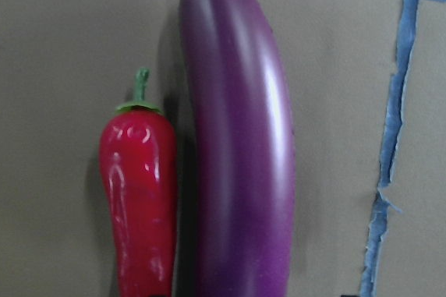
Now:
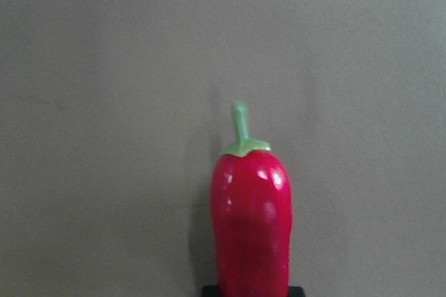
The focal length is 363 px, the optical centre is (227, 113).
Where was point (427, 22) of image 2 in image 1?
[361, 38]
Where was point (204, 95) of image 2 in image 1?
[136, 63]
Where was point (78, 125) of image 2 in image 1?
[14, 66]
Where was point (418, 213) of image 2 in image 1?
[310, 211]
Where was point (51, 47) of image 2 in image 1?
out of view
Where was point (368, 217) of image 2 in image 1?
hidden
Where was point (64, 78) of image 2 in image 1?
[10, 21]
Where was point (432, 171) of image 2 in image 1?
[332, 177]
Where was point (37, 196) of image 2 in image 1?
out of view
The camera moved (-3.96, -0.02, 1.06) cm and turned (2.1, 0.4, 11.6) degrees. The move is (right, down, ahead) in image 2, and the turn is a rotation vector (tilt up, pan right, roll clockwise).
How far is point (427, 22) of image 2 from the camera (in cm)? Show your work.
Same point in image 1: (361, 38)
Lens distortion: small
Without the rotation = (361, 38) rotated by (-2.1, -0.4, -11.6) degrees = (341, 27)
Shift in x = 341 − 427 = -86 px
Pixels from centre = 341 − 227 = 114 px
Depth = (focal length × move right − pixels from centre × move ahead) ÷ shift = (363 × (-3.96) − 114 × 1.06) ÷ (-86) = (-1437.48 − 120.84) ÷ (-86) = -1558.32 ÷ (-86) = 18.1 cm
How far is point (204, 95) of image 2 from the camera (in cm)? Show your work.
Same point in image 1: (136, 63)
Lens distortion: small
Without the rotation = (136, 63) rotated by (-2.1, -0.4, -11.6) degrees = (127, 96)
Shift in x = 127 − 204 = -77 px
Pixels from centre = 127 − 227 = -100 px
Depth = (focal length × move right − pixels from centre × move ahead) ÷ shift = (363 × (-3.96) − (-100) × 1.06) ÷ (-77) = (-1437.48 − (-106)) ÷ (-77) = -1331.48 ÷ (-77) = 17.3 cm
